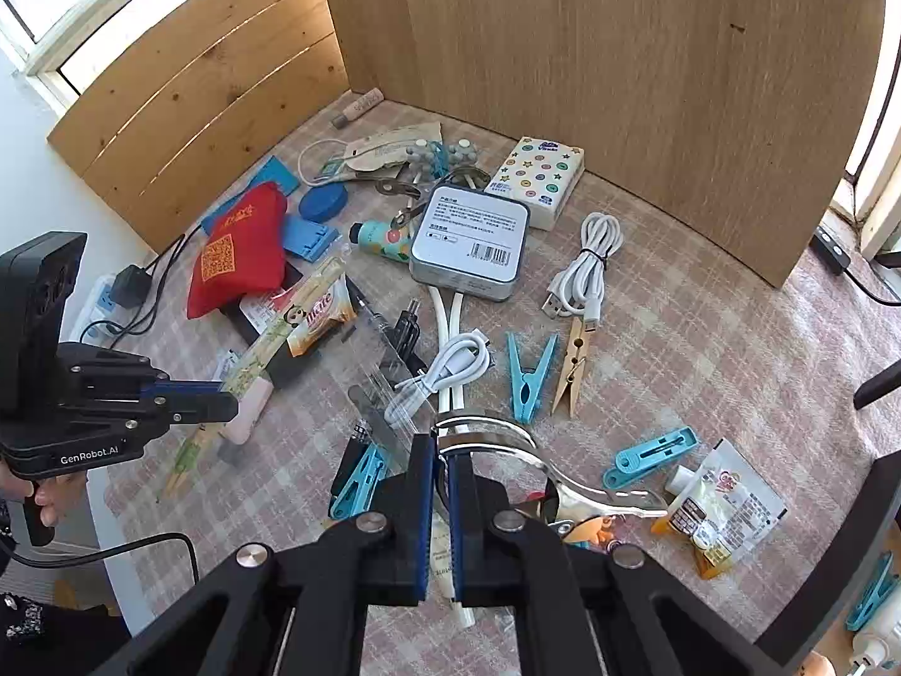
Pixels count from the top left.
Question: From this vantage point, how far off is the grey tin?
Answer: Estimated at 23.4 cm.

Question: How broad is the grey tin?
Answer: 6.9 cm or so.

